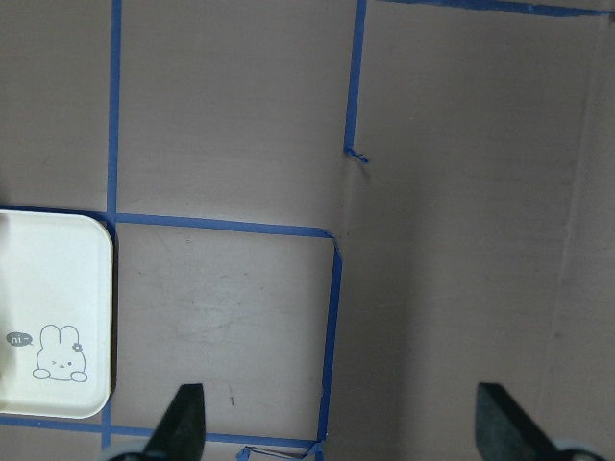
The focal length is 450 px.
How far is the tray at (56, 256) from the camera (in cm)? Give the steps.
True size ≈ 22.3 cm
Opposite edges: (56, 214), (56, 416)
Size in the image = 416 - 214 = 202 px
Depth = focal length · true size / size in the image = 450 · 22.3 / 202 = 49.7 cm
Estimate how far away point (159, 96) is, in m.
0.45
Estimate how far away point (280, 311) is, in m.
0.48
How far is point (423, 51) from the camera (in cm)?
44.5
